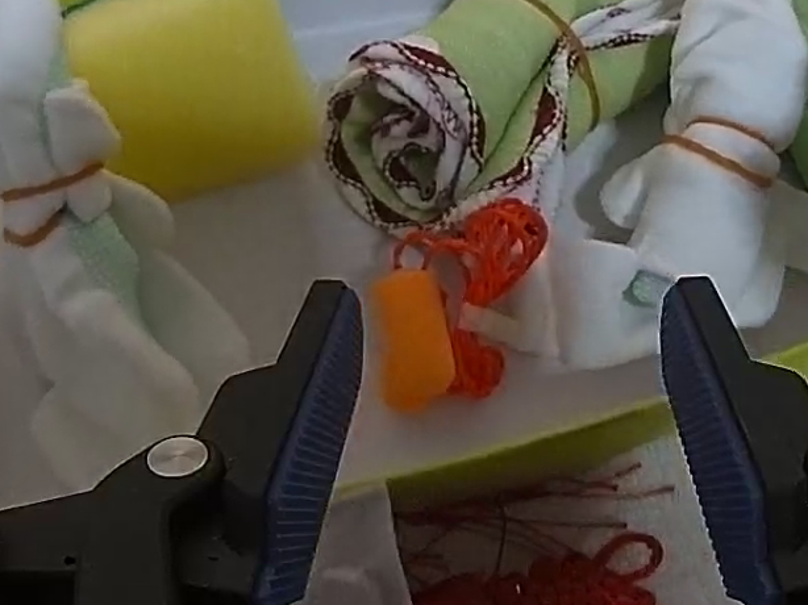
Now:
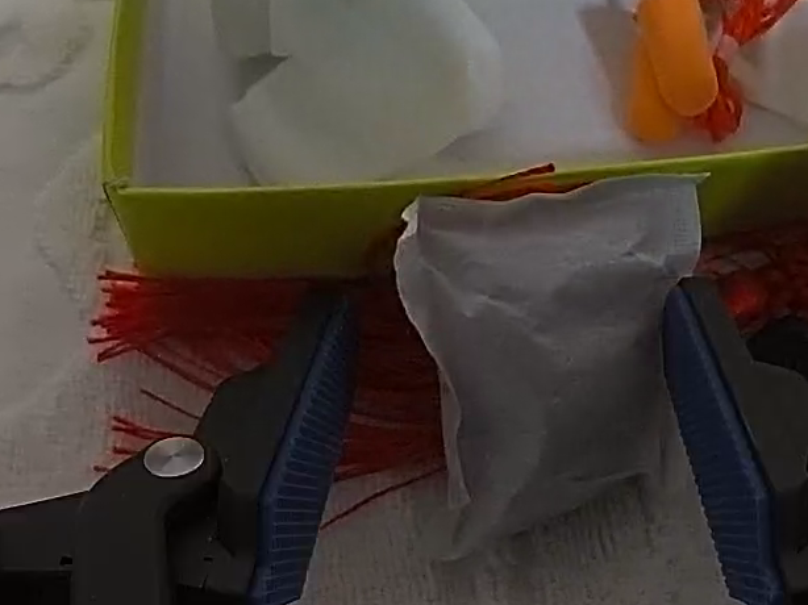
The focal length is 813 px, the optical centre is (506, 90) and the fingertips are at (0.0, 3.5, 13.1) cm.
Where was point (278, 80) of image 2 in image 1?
[54, 400]
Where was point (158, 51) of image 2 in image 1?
out of view
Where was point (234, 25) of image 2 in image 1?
[20, 347]
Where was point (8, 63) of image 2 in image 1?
out of view
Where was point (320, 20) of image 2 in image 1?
[67, 354]
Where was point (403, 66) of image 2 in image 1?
[134, 395]
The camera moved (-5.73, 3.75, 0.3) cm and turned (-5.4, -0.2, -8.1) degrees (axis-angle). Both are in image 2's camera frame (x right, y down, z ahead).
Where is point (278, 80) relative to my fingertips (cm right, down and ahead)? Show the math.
Same point in image 1: (54, 400)
Lens distortion: too large to triangulate
Estimated depth ≈ 13.8 cm
Right of the camera = (x - centre x) * depth / focal length = (278 - 506) * 13.8 / 813 = -3.9 cm
Down from the camera = (y - centre y) * depth / focal length = (80 - 90) * 13.8 / 813 = -0.2 cm
From the fingertips = (right, down, depth) - fingertips = (-3.9, -0.2, 13.8) - (0.0, 3.5, 13.1) = (-3.9, -3.7, 0.7) cm
Between the fingers? no
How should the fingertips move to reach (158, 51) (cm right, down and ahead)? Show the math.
Same point in image 1: out of view, so can't triangulate
Estimated depth ≈ 14.7 cm
Right of the camera ≈ -6.7 cm
Down from the camera ≈ -0.8 cm
From the fingertips = (right, down, depth) - fingertips = (-6.7, -0.8, 14.7) - (0.0, 3.5, 13.1) = (-6.7, -4.3, 1.6) cm
Between the fingers? no
